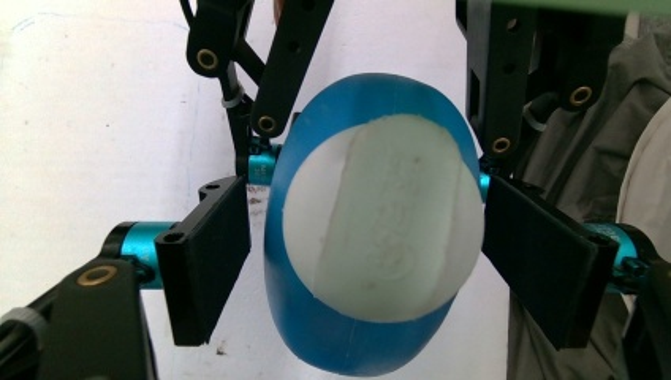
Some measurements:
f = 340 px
Query: The spot at pixel <182, 121> or the spot at pixel <548, 236>, farther from camera?
Result: The spot at pixel <182, 121>
